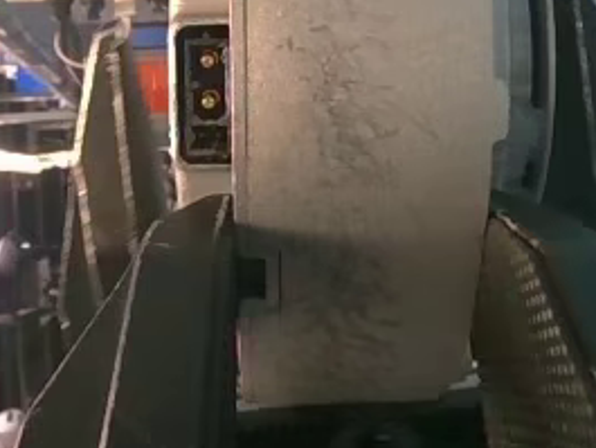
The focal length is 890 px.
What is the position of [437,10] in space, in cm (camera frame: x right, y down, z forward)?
(1.4, -2.1, 8.6)

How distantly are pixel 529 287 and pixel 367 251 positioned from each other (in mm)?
18

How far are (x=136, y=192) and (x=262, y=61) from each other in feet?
0.13

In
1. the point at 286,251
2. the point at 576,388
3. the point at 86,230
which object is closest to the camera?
the point at 576,388

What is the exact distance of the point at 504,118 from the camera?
87mm

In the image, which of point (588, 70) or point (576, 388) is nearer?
point (576, 388)

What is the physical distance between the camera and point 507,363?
8.6 cm

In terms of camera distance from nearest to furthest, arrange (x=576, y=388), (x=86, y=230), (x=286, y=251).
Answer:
(x=576, y=388), (x=286, y=251), (x=86, y=230)

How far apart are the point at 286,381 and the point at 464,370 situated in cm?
1.9

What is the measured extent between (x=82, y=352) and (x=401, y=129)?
0.04m

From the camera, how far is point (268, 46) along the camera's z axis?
8.6 centimetres

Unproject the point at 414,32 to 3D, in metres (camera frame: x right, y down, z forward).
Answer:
(0.011, -0.019, 0.086)

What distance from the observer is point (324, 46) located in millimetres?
86

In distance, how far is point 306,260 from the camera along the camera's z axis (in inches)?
3.60

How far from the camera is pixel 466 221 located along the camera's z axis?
0.09 meters

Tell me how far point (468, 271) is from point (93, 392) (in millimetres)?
41

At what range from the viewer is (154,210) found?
12.1 centimetres

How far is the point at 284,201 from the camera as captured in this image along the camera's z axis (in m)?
0.09

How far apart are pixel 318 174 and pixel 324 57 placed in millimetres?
12

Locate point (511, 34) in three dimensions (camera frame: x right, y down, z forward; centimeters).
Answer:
(2.4, -2.2, 10.1)

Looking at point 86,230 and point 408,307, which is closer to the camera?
point 408,307

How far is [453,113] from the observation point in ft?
0.28
